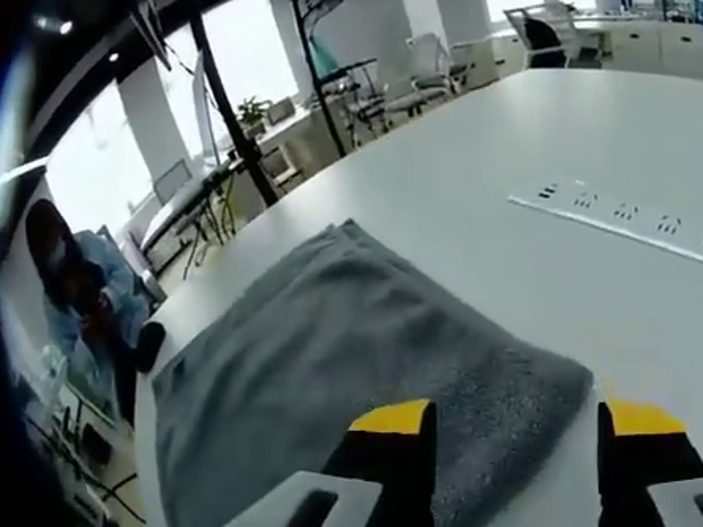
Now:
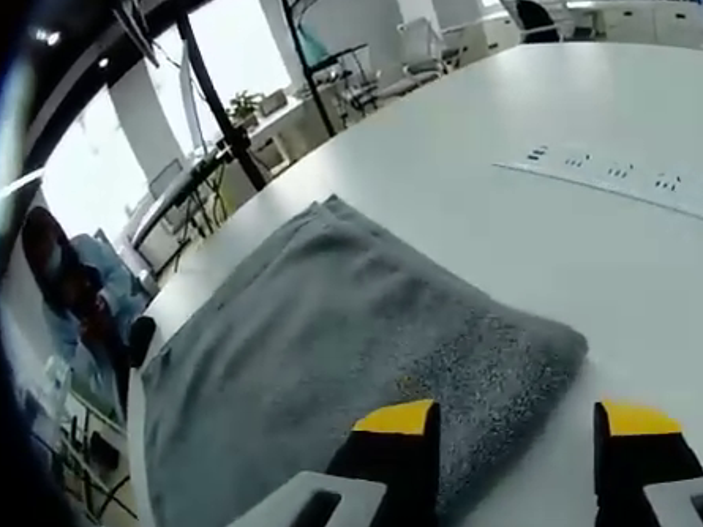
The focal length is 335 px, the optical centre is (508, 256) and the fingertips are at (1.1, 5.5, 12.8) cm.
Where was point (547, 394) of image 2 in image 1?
[557, 422]
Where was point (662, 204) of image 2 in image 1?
[663, 246]
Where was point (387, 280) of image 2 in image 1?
[409, 310]
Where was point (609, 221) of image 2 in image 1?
[613, 263]
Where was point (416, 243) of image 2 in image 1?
[435, 277]
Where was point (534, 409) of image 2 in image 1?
[546, 434]
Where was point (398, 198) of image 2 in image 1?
[415, 228]
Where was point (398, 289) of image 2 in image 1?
[420, 320]
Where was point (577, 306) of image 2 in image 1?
[589, 345]
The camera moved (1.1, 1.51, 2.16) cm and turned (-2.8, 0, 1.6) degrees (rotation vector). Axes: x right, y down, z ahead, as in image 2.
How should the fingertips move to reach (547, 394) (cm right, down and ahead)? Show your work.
In image 1: (557, 422)
Lens distortion: too large to triangulate
Depth by eye ≈ 14.3 cm
Right of the camera ≈ 1.8 cm
Down from the camera ≈ 6.3 cm
From the fingertips = (right, down, depth) − fingertips = (1.8, 6.3, 14.3) − (1.1, 5.5, 12.8) = (0.7, 0.8, 1.5) cm
Would closing now pinch that exact spot? no
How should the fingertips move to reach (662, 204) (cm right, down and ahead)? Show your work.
In image 1: (663, 246)
Lens distortion: too large to triangulate
Depth by eye ≈ 22.1 cm
Right of the camera ≈ 11.1 cm
Down from the camera ≈ -3.8 cm
From the fingertips = (right, down, depth) − fingertips = (11.1, -3.8, 22.1) − (1.1, 5.5, 12.8) = (10.0, -9.3, 9.3) cm
Would closing now pinch that exact spot? no
